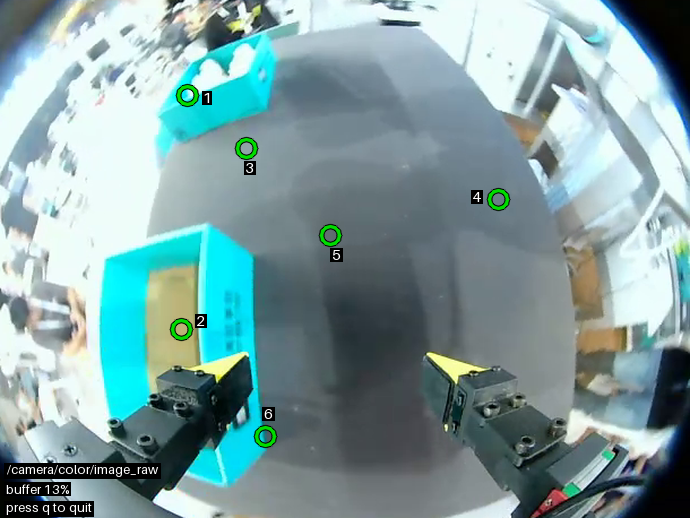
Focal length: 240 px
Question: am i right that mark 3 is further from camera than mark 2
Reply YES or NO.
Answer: YES

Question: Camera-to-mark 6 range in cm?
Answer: 31.7

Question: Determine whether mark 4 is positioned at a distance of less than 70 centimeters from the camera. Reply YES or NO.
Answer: YES

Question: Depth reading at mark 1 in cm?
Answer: 53.6

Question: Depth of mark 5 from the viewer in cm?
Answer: 40.7

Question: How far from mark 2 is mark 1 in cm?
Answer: 74.8

